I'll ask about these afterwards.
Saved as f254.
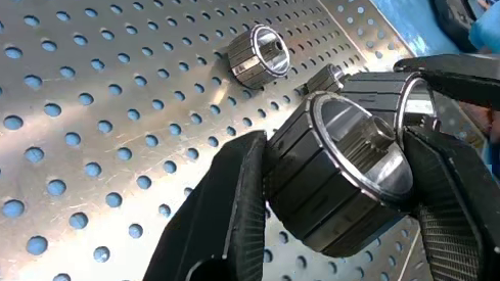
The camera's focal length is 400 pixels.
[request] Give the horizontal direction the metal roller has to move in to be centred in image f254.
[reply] Left
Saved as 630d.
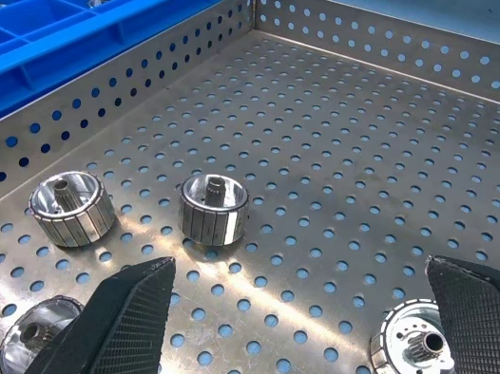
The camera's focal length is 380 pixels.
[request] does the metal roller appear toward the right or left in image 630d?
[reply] Left
